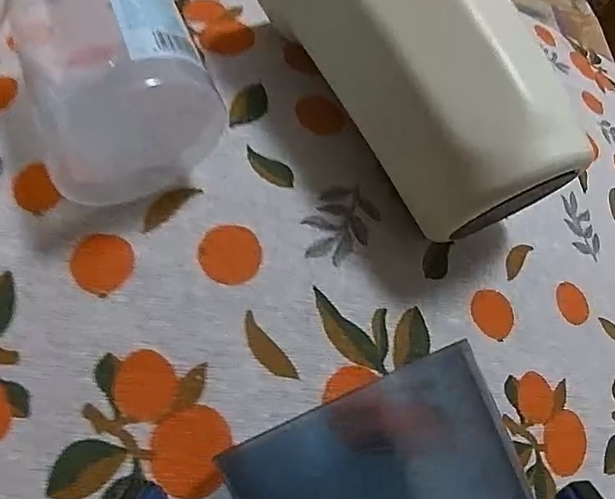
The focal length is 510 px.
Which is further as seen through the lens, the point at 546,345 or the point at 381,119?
the point at 546,345

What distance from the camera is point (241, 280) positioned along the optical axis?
0.16 metres

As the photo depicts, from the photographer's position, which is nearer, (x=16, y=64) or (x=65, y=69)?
(x=65, y=69)

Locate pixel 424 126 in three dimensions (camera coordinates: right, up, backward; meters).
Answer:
(0.035, 0.039, -0.151)

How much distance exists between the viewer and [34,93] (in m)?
0.14

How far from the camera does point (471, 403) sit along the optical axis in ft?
0.31

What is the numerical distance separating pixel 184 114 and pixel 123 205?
0.04 metres

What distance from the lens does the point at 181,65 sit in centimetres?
13.0

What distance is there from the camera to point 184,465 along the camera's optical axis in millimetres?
131

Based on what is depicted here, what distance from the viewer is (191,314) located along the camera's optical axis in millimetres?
152

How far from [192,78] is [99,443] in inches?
4.06

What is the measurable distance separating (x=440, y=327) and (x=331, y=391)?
49 mm

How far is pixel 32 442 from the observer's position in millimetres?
121

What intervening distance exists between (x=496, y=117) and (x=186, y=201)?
10.3 centimetres

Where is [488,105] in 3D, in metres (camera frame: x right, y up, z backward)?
(0.052, 0.045, -0.142)

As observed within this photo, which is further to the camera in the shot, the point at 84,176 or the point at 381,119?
the point at 381,119

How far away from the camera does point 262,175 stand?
184 millimetres

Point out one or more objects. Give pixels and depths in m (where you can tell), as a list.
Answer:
- cream mug [418,62]: 0.148 m
- clear plastic cup [116,79]
